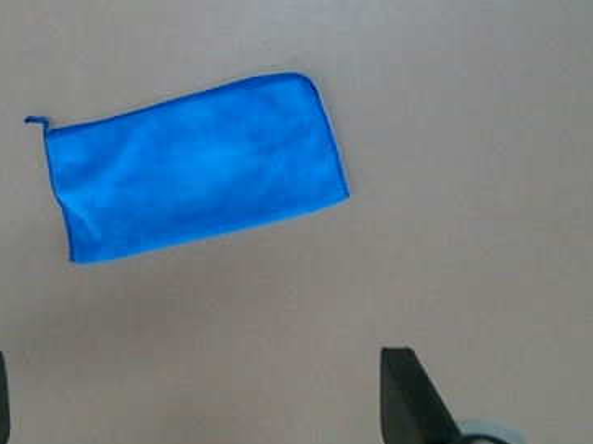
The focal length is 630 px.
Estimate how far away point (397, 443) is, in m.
0.134
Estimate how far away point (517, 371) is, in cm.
66.7
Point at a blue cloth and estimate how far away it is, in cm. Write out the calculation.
Location: (229, 157)
Endpoints: (55, 191), (328, 128)
Apparent span = √((328 − 55)² + (191 − 128)²) = 280 px
Real span ≈ 29.4 cm
Depth = focal length × real span / apparent span = 630 × 29.4 / 280 = 66.2 cm
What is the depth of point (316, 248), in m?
0.664
